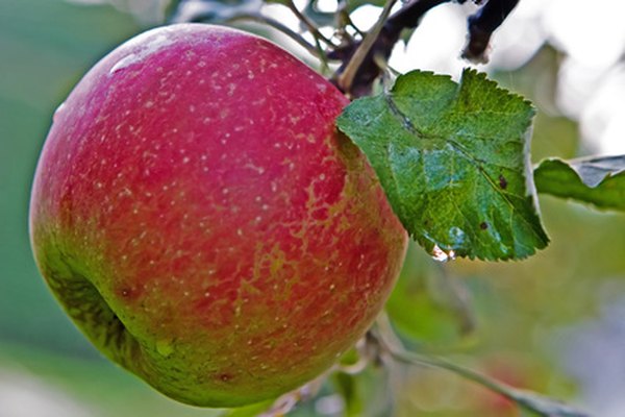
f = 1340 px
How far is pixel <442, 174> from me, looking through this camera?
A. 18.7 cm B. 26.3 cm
B.
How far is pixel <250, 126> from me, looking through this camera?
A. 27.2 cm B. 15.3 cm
A.
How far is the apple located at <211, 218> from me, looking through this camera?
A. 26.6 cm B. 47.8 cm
A.
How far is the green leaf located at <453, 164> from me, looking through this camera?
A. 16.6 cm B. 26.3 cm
B.
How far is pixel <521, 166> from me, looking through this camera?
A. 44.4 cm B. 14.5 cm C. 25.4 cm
C.
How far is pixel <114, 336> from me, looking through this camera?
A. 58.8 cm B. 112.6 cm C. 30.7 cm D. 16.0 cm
C.
